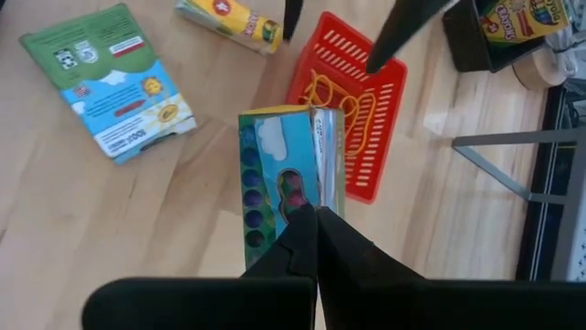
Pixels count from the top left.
**Question:** Estimate the camera's range to the small crayon box located at (227, 21). Round it. Answer in a sentence.
**Answer:** It's about 26 cm away.

**Question:** Estimate the camera's range to the green-blue packet located at (291, 179). Round it. Answer in a sentence.
**Answer:** It's about 12 cm away.

**Question:** Estimate the camera's range to the surface at (229, 192). Round it. Answer in a sentence.
**Answer:** It's about 29 cm away.

**Question:** Estimate the camera's range to the surface at (545, 194). Round it. Answer in a sentence.
**Answer:** It's about 50 cm away.

